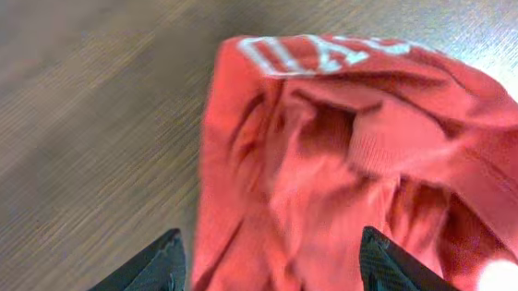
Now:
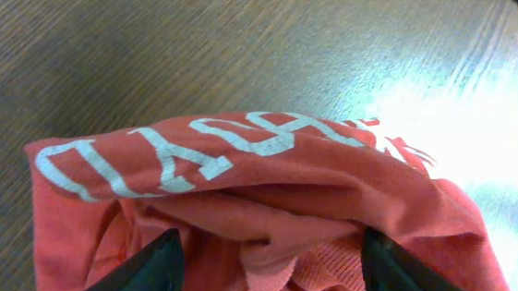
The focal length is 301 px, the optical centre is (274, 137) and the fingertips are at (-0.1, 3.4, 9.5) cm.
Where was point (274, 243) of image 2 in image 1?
[383, 110]
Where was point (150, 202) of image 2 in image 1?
[300, 84]
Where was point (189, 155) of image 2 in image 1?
[340, 49]
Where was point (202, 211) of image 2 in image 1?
[338, 89]
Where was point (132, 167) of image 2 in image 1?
[302, 53]
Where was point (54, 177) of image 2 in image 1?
[251, 54]
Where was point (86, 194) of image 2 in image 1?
[270, 66]
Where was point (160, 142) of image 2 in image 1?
[320, 41]
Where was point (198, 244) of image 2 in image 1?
[319, 122]
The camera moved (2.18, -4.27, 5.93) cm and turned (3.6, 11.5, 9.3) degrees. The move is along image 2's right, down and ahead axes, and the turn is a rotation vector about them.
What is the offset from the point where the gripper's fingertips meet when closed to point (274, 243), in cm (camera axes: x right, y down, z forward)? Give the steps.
Match in image 1: (383, 110)
Lens distortion: small
With the camera's turn undone = (383, 110) rotated by (-3.6, -11.5, -9.3) degrees = (314, 118)
Parallax in y = 118 - 243 = -125 px
Pixels from centre = 118 - 137 = -19 px
Depth = (focal length * move down - pixels from centre * move ahead) / parallax = (301 * (-4.27) - (-19) * 5.93) / (-125) = (-1285.27 - (-112.67)) / (-125) = -1172.6 / (-125) = 9.4 cm
Right of the camera = (x - centre x) * depth / focal length = (274 - 274) * 9.4 / 301 = 0.0 cm
Down from the camera = (y - centre y) * depth / focal length = (243 - 137) * 9.4 / 301 = 3.3 cm
Offset = (right, down, depth) - fingertips = (0.0, 3.3, 9.4) - (-0.1, 3.4, 9.5) = (0.1, -0.1, -0.1) cm
Between the fingers? yes
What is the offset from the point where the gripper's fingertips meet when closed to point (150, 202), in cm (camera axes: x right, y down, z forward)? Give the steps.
Match in image 1: (300, 84)
Lens distortion: small
With the camera's turn undone = (300, 84) rotated by (-3.6, -11.5, -9.3) degrees = (232, 104)
Parallax in y = 104 - 202 = -98 px
Pixels from centre = 104 - 137 = -33 px
Depth = (focal length * move down - pixels from centre * move ahead) / parallax = (301 * (-4.27) - (-33) * 5.93) / (-98) = (-1285.27 - (-195.69)) / (-98) = -1089.58 / (-98) = 11.1 cm
Right of the camera = (x - centre x) * depth / focal length = (150 - 274) * 11.1 / 301 = -4.6 cm
Down from the camera = (y - centre y) * depth / focal length = (202 - 137) * 11.1 / 301 = 2.4 cm
Offset = (right, down, depth) - fingertips = (-4.6, 2.4, 11.1) - (-0.1, 3.4, 9.5) = (-4.5, -1.0, 1.6) cm
Between the fingers? no
